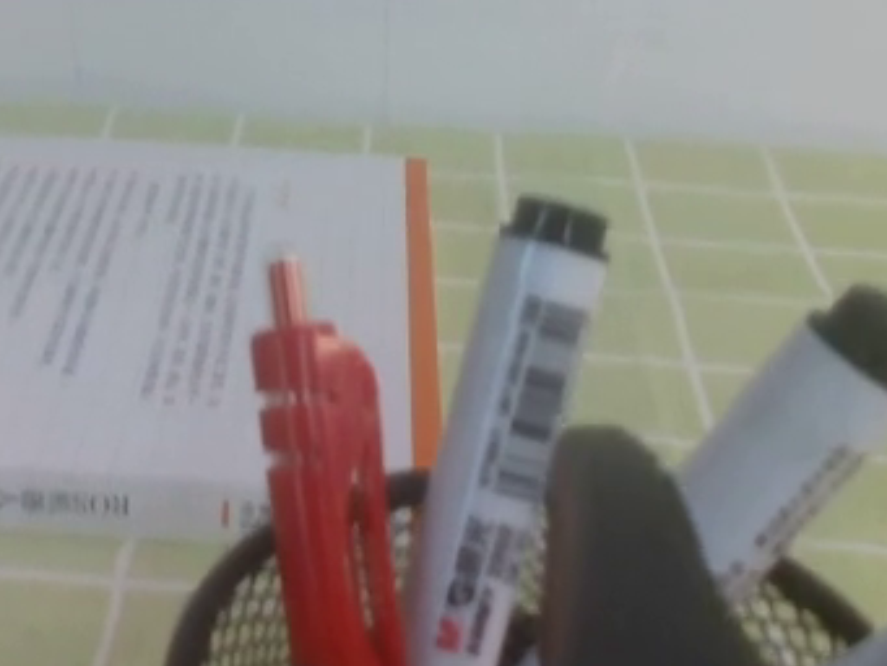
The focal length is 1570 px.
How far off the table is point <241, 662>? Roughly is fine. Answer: 89 millimeters
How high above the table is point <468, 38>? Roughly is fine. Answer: 33 millimeters
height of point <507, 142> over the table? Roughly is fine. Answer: 0 millimeters
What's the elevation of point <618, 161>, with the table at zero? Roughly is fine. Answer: 0 millimeters
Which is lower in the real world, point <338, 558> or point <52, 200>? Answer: point <52, 200>
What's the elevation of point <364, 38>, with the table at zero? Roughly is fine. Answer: 31 millimeters
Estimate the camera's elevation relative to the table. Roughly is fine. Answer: 228 millimeters
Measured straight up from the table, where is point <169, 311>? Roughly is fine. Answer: 15 millimeters
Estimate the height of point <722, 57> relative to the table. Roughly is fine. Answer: 31 millimeters
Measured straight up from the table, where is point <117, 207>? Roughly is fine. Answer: 16 millimeters
